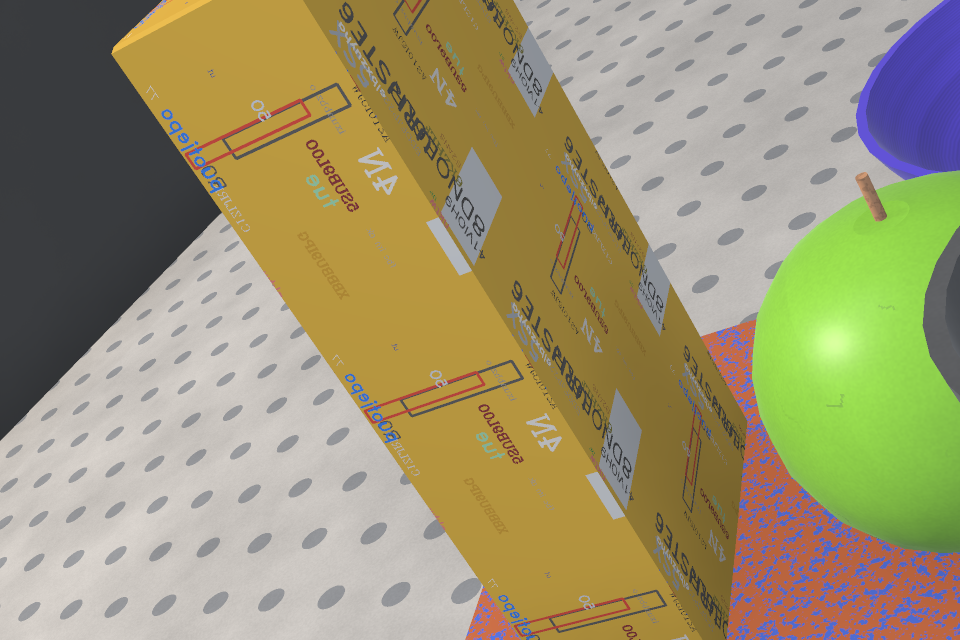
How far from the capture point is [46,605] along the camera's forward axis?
20.38 inches

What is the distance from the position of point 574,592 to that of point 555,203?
8.4cm

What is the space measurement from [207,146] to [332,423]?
0.872 ft

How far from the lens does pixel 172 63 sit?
0.832 feet

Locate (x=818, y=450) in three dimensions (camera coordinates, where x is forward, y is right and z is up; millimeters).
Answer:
(278, 66, -25)

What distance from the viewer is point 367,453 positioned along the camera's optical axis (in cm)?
48.5

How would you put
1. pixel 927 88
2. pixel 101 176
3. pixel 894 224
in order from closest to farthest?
pixel 894 224 < pixel 927 88 < pixel 101 176

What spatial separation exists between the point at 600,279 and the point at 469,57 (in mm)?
59

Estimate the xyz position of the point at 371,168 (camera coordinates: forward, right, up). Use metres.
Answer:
(0.257, -0.020, 0.027)

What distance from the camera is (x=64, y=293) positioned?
2.425ft

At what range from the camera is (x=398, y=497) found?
0.45 metres

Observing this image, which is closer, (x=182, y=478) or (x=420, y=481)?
(x=420, y=481)

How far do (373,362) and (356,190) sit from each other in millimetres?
39

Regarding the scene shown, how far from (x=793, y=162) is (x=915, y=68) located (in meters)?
0.07

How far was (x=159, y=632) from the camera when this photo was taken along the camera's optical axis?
18.01 inches

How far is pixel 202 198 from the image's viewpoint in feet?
2.69

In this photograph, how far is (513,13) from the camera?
0.33 meters

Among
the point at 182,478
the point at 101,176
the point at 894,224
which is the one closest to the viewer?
the point at 894,224

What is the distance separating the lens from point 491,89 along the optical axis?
301 mm

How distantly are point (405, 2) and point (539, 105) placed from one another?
55mm

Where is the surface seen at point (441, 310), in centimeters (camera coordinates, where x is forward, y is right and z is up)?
(27.1, -0.7, 0.2)

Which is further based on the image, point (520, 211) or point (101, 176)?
point (101, 176)

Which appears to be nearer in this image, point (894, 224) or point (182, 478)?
point (894, 224)
